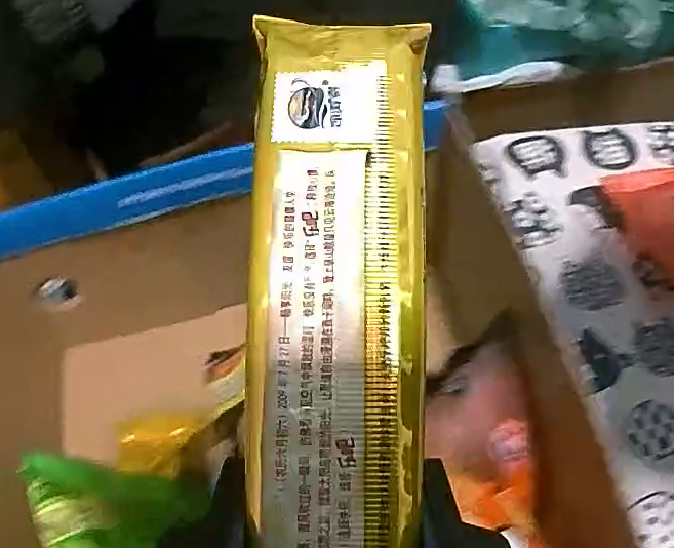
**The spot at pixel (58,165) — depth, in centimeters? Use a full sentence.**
The spot at pixel (58,165) lies at roughly 76 centimeters from the camera.

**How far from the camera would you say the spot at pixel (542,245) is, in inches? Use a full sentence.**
The distance between the lens and the spot at pixel (542,245) is 13 inches.

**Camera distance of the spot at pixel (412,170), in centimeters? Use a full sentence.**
The camera is separated from the spot at pixel (412,170) by 11 centimeters.

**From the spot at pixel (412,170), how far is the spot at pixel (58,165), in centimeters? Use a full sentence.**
Measured point to point, the spot at pixel (412,170) and the spot at pixel (58,165) are 76 centimeters apart.

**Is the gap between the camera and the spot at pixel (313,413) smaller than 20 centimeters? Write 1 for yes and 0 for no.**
1

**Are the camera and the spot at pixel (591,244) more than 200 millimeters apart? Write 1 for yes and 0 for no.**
1

